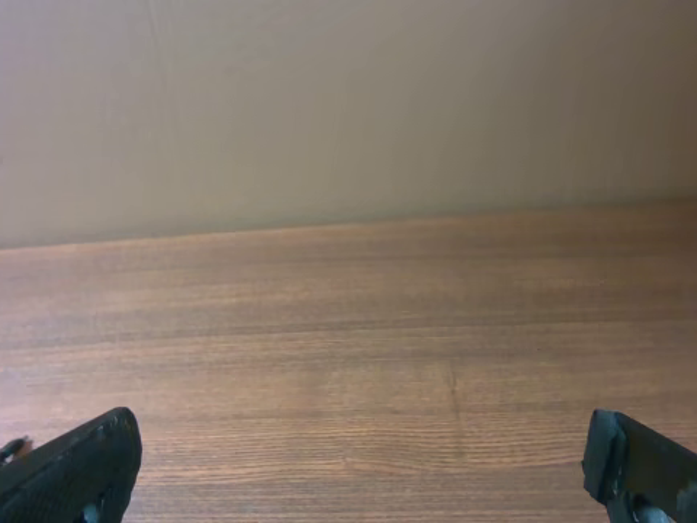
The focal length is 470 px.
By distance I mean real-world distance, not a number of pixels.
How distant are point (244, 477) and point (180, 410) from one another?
3.37 inches

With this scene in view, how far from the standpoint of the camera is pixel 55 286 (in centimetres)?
54.5

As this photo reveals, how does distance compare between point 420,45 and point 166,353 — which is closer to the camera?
point 166,353

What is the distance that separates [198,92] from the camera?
1.847ft

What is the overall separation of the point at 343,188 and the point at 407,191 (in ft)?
0.275

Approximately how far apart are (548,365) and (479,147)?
322 mm

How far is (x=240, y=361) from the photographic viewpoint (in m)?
0.396

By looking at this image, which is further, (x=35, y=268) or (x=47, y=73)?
(x=35, y=268)

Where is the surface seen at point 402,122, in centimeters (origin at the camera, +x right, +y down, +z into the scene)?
(6.8, -17.0, 57.4)

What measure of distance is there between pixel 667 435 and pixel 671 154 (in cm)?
44.0

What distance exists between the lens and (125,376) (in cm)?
39.2

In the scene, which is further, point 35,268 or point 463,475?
point 35,268

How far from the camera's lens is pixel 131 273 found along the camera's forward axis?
0.553 meters

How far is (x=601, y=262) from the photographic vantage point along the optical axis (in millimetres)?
478

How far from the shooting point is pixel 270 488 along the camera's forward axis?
286 millimetres

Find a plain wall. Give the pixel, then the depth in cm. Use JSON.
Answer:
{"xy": [344, 100], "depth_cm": 56.4}

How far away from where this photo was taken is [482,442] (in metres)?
0.298

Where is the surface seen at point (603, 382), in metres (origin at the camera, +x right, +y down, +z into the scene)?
(0.185, 0.088, 0.331)
